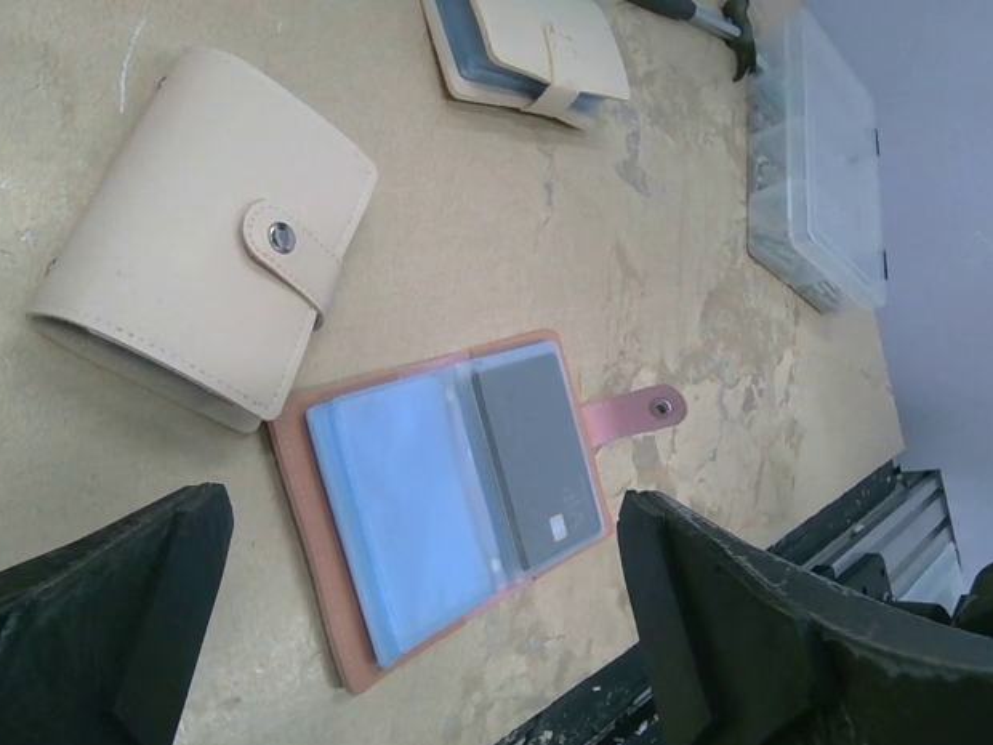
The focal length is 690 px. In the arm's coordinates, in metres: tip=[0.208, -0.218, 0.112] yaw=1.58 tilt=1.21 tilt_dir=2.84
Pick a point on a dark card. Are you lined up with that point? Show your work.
Dark card: at (538, 465)
Where the gripper would land if lowered vertically: (234, 525)
Offset right in the picture ~ 0.130 m
Offset up in the picture ~ 0.032 m
Picture right, in the arm's axes = (cos(yaw), sin(yaw)) = (cos(1.58), sin(1.58)) = (-0.009, 1.000)
Picture up, in the arm's axes = (-sin(yaw), cos(yaw)) = (-1.000, -0.009)
Move = offset right * picture right + offset up * picture up = 0.130 * (-0.009, 1.000) + 0.032 * (-1.000, -0.009) = (-0.033, 0.130) m
Target = tip + move = (0.208, -0.218) + (-0.033, 0.130) = (0.175, -0.088) m
Distance to move = sqrt((-0.033)**2 + 0.130**2) = 0.134 m
Lined up (within 0.02 m)? 0.134 >= 0.02, so no
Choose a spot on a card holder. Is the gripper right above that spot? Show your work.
Card holder: at (322, 529)
Where the gripper would land if lowered vertically: (234, 525)
Offset right in the picture ~ 0.028 m
Offset up in the picture ~ 0.000 m
Picture right, in the arm's axes = (cos(yaw), sin(yaw)) = (cos(1.58), sin(1.58)) = (-0.009, 1.000)
Picture up, in the arm's axes = (-sin(yaw), cos(yaw)) = (-1.000, -0.009)
Move = offset right * picture right + offset up * picture up = 0.028 * (-0.009, 1.000) + 0.000 * (-1.000, -0.009) = (0.000, 0.028) m
Target = tip + move = (0.208, -0.218) + (0.000, 0.028) = (0.208, -0.190) m
Distance to move = sqrt(0.000**2 + 0.028**2) = 0.028 m
Lined up (within 0.02 m)? 0.028 >= 0.02, so no
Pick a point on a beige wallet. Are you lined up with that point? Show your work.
Beige wallet: at (202, 241)
Where the gripper would land if lowered vertically: (234, 525)
Offset right in the picture ~ -0.030 m
Offset up in the picture ~ 0.079 m
Picture right, in the arm's axes = (cos(yaw), sin(yaw)) = (cos(1.58), sin(1.58)) = (-0.009, 1.000)
Picture up, in the arm's axes = (-sin(yaw), cos(yaw)) = (-1.000, -0.009)
Move = offset right * picture right + offset up * picture up = -0.030 * (-0.009, 1.000) + 0.079 * (-1.000, -0.009) = (-0.079, -0.031) m
Target = tip + move = (0.208, -0.218) + (-0.079, -0.031) = (0.129, -0.249) m
Distance to move = sqrt((-0.079)**2 + (-0.031)**2) = 0.085 m
Lined up (within 0.02 m)? 0.085 >= 0.02, so no
